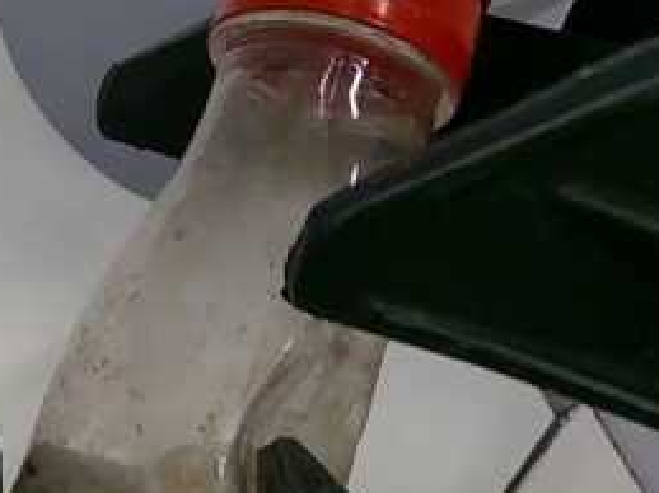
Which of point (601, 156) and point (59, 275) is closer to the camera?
point (601, 156)

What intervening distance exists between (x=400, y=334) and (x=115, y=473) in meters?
0.041

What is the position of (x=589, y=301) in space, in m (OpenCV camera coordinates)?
(0.034, 0.008, 0.139)

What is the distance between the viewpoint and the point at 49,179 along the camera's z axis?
496 millimetres

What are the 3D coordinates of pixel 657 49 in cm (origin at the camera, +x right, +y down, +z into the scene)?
(4.1, -2.4, 13.6)

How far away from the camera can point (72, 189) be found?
1.657 feet

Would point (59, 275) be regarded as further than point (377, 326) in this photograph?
Yes

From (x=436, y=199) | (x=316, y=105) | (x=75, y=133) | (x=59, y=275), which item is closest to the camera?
(x=436, y=199)

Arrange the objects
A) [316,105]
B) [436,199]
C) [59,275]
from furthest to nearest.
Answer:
[59,275] > [316,105] > [436,199]

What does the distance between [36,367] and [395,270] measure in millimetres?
338

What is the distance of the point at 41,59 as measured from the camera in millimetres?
507

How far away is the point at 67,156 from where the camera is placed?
51.5 centimetres

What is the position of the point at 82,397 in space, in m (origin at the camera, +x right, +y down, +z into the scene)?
(-0.034, 0.021, 0.133)

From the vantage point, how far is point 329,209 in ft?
0.404

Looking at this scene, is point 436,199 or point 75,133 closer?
point 436,199

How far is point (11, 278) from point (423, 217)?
0.355 meters

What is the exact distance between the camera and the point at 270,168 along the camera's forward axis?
0.487ft

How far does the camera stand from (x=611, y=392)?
0.460 feet

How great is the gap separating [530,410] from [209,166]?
0.663 metres

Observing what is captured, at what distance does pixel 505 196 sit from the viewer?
129 millimetres

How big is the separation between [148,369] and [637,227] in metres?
0.067

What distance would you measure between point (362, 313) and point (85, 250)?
38.7cm

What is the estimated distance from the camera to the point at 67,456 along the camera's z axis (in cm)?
12.8
